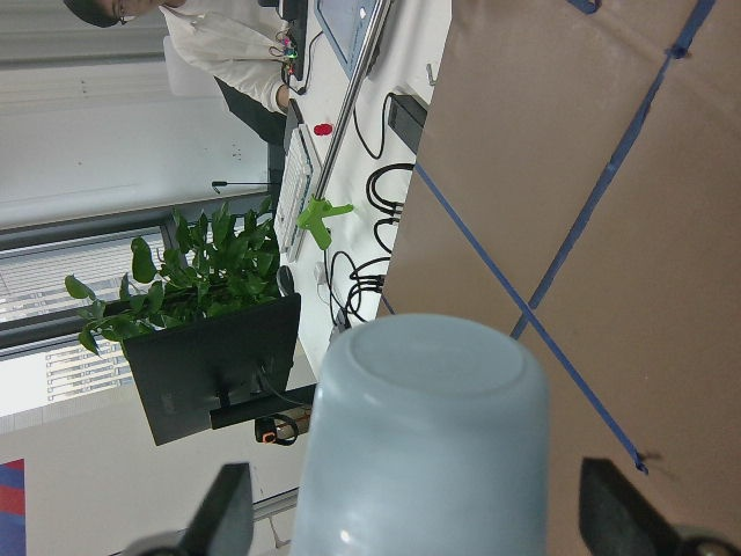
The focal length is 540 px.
- claw alignment to the white cup near (425, 463): right by 0.0 in, up by 0.7 in
